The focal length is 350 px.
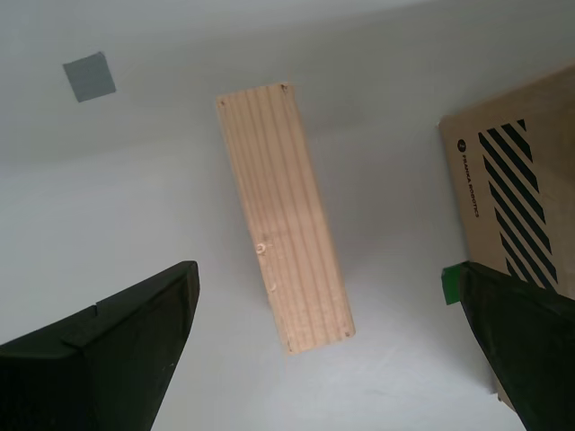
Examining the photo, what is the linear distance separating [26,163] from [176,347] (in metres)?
0.175

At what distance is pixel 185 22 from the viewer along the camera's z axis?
206 millimetres

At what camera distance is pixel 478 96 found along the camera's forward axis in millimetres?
232

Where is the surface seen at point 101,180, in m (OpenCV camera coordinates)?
(-0.112, -0.023, 0.205)

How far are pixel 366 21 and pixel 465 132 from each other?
9.2 cm

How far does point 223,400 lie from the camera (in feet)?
0.724

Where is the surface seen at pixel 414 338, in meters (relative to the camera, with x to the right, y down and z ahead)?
(0.081, 0.079, 0.237)

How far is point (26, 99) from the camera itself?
198 millimetres

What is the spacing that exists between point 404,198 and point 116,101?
185 mm

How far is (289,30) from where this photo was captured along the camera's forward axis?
214 mm

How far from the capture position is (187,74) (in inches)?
8.20

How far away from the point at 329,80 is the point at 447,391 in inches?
8.73

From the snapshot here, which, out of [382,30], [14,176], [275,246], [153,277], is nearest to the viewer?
[153,277]

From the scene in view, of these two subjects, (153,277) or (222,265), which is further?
(222,265)

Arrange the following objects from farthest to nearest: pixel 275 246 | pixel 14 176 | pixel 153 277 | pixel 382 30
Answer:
pixel 382 30
pixel 14 176
pixel 275 246
pixel 153 277

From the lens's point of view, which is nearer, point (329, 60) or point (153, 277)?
point (153, 277)

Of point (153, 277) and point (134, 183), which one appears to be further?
point (134, 183)

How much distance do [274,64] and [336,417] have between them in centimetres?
22.8

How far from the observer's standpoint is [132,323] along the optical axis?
71 millimetres

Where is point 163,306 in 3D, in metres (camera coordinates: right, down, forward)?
(-0.031, 0.020, 0.083)

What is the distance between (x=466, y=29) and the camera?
0.227 meters

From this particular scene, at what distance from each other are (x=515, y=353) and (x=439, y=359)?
17.6 centimetres

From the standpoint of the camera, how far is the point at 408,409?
0.781 feet
